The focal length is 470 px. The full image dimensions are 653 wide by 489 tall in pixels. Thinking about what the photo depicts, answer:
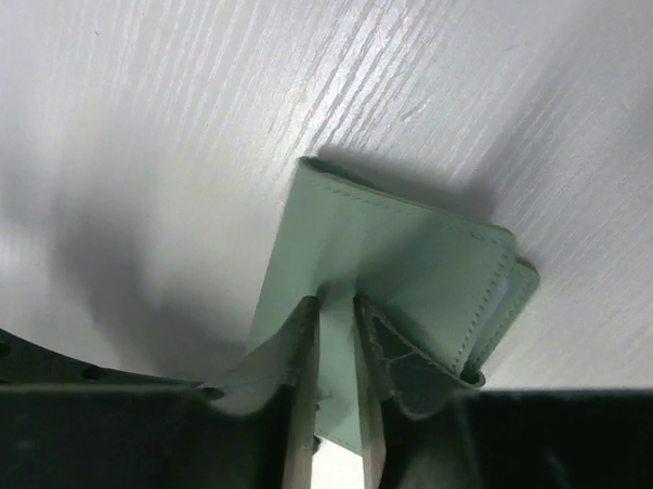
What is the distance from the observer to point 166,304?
20.4 cm

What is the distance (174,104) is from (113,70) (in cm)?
2.7

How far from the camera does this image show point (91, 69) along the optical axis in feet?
0.559

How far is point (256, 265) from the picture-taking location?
0.179 metres

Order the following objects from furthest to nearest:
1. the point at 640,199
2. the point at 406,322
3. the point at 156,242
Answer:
the point at 156,242, the point at 406,322, the point at 640,199

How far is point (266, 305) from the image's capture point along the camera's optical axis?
0.580ft

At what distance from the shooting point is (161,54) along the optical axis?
158 mm

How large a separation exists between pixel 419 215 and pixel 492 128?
3.2 cm

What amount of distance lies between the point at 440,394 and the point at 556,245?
8.4 cm

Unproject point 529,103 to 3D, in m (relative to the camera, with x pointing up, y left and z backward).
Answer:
(0.038, -0.055, -0.124)

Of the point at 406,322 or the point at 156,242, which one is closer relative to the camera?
the point at 406,322

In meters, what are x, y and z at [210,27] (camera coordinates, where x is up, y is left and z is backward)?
(0.068, 0.036, -0.148)

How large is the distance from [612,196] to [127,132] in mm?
163

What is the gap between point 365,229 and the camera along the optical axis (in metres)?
0.147

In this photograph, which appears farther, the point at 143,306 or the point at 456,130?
the point at 143,306

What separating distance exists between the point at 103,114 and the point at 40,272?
3.75 inches

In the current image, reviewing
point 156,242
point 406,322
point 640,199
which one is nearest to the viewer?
point 640,199

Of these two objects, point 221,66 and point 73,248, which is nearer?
point 221,66

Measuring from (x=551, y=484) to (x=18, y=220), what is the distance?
24.4cm

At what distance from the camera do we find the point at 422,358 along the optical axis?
0.301ft

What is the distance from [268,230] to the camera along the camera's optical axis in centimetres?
17.0

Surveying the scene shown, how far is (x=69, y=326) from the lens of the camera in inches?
9.23

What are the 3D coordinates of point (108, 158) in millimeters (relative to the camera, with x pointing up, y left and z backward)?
(33, 84, -184)
